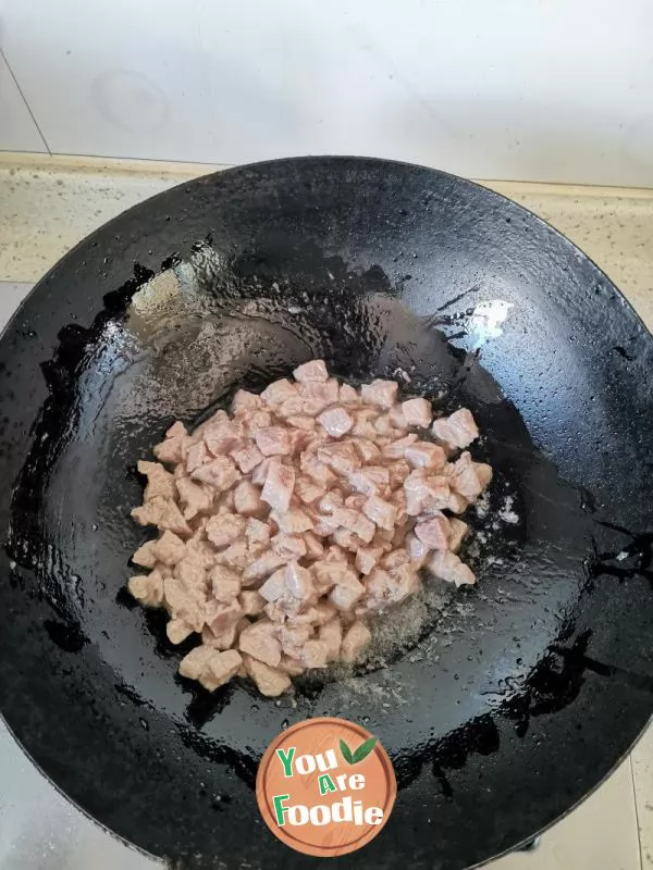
Q: Estimate the physical length of the pork cube @ (161, 516) from the picture. A rough figure will do. Write numbers in words.
A: twenty-seven millimetres
Q: Tell me how wide the diced pork @ (302, 523) is. A rough figure will do. Write numbers in words.
A: one hundred seventy-seven millimetres
Q: how far away is the pork cube @ (161, 516) from the camera in this shot
A rough figure will do. Write numbers in words.
A: five hundred thirty-nine millimetres
